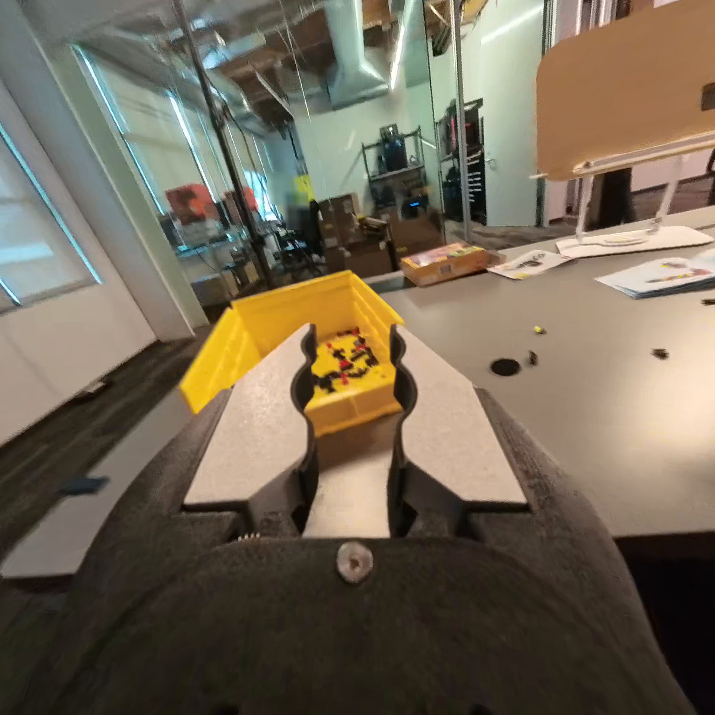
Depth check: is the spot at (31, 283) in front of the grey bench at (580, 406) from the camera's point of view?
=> No
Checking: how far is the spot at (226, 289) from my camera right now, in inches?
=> About 142.0 in
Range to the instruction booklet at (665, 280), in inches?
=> About 17.1 in
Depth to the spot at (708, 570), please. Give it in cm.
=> About 18.4 cm
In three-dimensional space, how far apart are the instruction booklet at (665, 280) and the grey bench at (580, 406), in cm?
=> About 32.5 cm
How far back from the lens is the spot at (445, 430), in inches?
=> About 3.1 in
